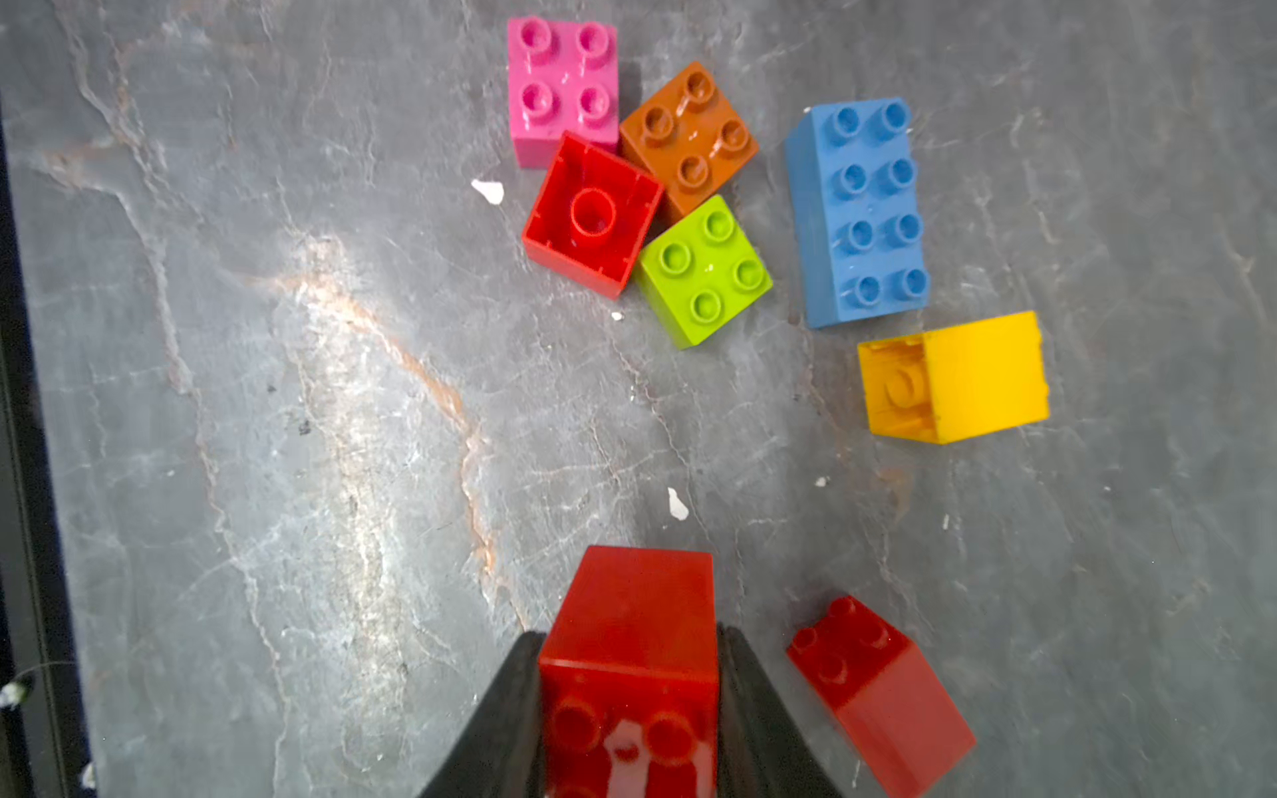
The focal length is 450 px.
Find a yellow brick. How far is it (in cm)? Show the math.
Position in the image: (955, 384)
Edge pixels: (945, 329), (966, 438)
Span in the image = √((966 - 945)² + (438 - 329)²) = 111 px
Actual span ≈ 3.1 cm
Depth = focal length × actual span / span in the image = 450 × 3.1 / 111 = 12.6 cm
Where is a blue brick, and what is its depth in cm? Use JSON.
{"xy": [853, 170], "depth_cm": 13.9}
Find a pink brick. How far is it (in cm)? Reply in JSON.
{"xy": [565, 95], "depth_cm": 12.8}
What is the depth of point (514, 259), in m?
0.147
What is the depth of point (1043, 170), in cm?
17.1
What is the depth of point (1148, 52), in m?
0.175
